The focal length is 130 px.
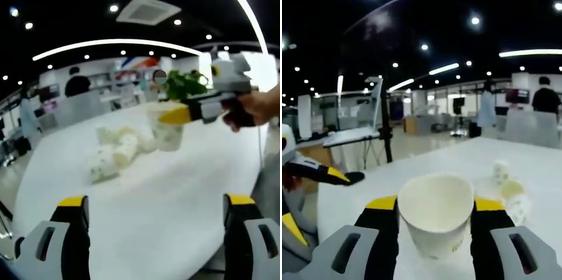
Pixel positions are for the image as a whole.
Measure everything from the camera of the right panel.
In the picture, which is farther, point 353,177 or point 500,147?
point 500,147

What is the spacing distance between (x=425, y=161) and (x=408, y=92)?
5656 millimetres

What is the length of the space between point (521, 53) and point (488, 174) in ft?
11.942

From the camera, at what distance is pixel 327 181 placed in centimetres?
20.1

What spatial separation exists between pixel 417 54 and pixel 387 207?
4401mm

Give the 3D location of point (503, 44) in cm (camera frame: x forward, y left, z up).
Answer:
(238.4, -206.1, 249.9)

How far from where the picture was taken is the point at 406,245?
0.200 metres

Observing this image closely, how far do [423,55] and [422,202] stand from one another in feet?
14.679

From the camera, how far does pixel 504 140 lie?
3.209 feet

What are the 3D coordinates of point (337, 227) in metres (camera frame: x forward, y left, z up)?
(0.224, 0.207, -0.206)

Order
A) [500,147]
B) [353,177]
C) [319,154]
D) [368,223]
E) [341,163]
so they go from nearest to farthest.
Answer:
[368,223]
[353,177]
[500,147]
[319,154]
[341,163]

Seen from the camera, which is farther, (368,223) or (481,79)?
(481,79)

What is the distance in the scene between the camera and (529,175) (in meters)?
0.387

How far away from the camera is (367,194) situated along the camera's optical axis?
38.1 cm

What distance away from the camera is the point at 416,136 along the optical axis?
17.690 ft

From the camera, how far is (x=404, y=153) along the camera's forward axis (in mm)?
3410

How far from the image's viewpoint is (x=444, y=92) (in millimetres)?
5562
